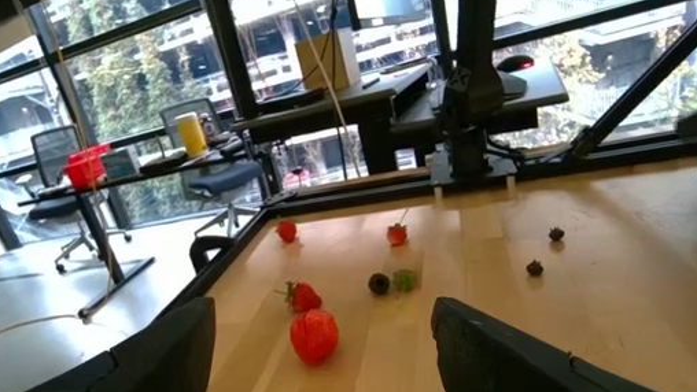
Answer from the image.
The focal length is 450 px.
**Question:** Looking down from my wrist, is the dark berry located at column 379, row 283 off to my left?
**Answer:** No.

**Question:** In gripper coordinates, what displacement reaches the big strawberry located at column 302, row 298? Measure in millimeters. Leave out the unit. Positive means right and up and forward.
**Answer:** (6, -173, 348)

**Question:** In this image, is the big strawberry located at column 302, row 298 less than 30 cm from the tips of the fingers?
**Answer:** No.

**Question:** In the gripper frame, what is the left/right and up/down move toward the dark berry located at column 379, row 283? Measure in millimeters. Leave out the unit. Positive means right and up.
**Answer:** (93, -160)

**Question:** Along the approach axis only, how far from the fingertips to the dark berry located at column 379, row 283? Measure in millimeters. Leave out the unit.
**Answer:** 360

